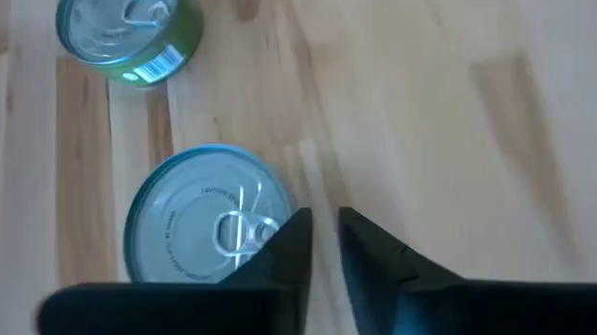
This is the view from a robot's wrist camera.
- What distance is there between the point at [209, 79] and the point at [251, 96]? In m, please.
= 0.033
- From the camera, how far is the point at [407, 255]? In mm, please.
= 69
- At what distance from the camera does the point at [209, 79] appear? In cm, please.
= 20.1
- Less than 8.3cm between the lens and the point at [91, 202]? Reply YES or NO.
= NO
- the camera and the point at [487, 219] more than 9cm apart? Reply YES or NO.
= YES
